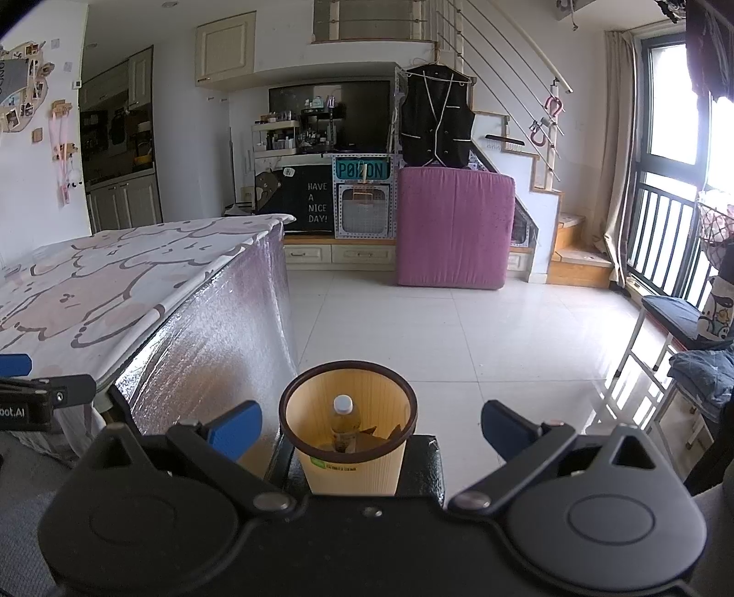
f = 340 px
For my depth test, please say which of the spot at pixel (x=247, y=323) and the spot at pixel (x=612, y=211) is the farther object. the spot at pixel (x=612, y=211)
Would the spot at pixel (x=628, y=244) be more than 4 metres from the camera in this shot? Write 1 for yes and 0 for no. 0
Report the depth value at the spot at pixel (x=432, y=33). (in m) 1.56 metres
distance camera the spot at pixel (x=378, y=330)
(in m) 1.76 metres
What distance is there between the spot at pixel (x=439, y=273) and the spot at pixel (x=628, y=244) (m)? 1.71 metres
